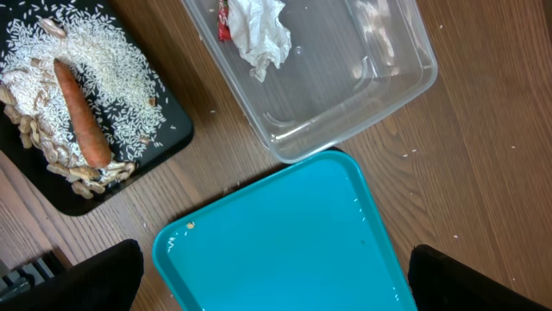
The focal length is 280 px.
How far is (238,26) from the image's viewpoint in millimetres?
293

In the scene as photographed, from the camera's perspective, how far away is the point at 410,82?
377 millimetres

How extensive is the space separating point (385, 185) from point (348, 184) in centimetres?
5.8

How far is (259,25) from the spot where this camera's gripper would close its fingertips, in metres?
0.261

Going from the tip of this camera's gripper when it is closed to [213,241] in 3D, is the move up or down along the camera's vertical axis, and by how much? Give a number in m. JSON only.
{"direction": "down", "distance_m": 0.082}

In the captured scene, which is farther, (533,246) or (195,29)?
(533,246)

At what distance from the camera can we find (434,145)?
0.404 metres

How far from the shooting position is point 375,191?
1.332ft

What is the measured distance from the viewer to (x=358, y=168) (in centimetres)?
38.1

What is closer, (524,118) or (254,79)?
(254,79)

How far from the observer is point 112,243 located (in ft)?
1.201

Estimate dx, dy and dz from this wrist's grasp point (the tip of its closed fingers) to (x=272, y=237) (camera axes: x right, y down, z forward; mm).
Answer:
(-7, 79, 298)

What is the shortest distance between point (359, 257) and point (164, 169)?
306 millimetres

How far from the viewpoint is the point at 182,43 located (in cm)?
33.4

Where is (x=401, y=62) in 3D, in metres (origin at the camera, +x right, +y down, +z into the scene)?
(0.165, -0.125, 0.371)

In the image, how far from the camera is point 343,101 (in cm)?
37.2

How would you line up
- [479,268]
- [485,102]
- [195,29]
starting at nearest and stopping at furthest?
[195,29], [485,102], [479,268]

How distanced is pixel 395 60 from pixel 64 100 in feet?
1.344

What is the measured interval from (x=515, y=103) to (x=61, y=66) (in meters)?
0.600

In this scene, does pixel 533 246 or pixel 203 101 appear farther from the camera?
pixel 533 246

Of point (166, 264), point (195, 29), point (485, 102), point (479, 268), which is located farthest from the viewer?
point (479, 268)

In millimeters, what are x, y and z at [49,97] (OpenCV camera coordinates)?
(-260, -68, 315)

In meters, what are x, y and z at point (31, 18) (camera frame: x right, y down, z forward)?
(-0.268, -0.150, 0.303)

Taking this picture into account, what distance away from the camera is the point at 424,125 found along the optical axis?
0.397 m

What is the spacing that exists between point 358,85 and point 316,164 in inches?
4.67

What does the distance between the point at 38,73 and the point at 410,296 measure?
587 mm

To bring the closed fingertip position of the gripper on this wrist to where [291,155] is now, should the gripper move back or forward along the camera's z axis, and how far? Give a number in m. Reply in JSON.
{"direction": "forward", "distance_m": 0.267}
